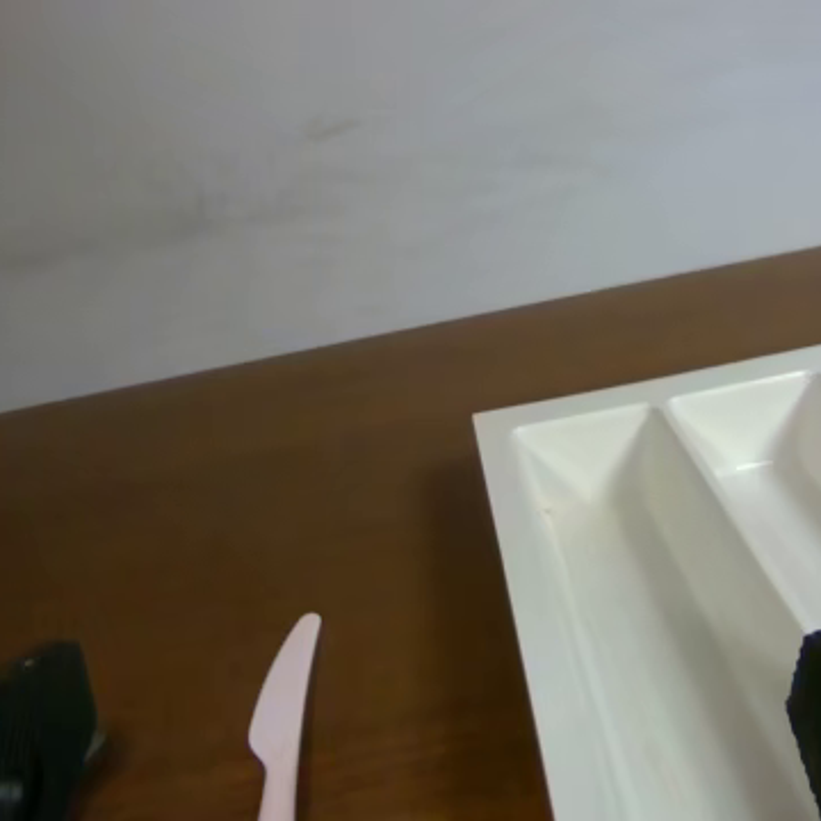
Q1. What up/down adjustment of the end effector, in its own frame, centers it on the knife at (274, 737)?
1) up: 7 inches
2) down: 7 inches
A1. 2

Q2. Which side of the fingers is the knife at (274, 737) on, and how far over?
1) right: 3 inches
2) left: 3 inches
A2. 2

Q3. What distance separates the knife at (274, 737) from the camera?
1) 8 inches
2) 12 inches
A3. 2

